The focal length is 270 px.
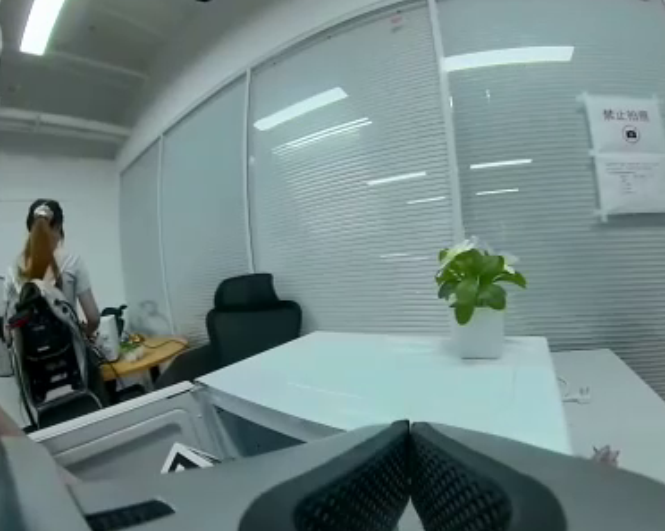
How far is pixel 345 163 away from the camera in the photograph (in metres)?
1.22

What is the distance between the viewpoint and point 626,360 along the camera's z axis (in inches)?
23.49

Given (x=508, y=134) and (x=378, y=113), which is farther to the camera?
(x=378, y=113)

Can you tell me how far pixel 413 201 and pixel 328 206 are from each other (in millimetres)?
417

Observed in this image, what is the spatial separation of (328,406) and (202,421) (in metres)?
0.23

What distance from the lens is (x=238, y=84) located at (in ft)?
5.34

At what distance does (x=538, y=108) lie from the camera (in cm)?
75.4

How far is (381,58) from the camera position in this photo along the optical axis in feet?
3.62

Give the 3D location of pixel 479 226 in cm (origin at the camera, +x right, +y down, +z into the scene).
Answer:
(54.8, -15.8, 91.1)

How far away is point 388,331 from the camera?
114.4cm

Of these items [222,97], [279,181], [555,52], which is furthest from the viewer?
[222,97]

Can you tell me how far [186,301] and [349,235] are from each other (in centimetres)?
149.1

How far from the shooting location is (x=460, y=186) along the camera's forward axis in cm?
94.3

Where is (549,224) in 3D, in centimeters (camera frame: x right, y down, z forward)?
(77.2, -16.6, 76.7)

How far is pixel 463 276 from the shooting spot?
273mm

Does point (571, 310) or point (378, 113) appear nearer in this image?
point (571, 310)

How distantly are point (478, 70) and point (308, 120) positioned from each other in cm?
83.5

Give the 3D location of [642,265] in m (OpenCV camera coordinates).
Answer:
(1.099, -0.021, 0.568)

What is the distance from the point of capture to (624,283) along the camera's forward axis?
0.61 meters

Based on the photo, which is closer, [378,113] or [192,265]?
[378,113]

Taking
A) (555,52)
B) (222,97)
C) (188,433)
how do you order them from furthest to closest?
(222,97), (555,52), (188,433)

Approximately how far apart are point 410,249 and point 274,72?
133.1 cm

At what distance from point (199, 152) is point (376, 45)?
4.471 ft
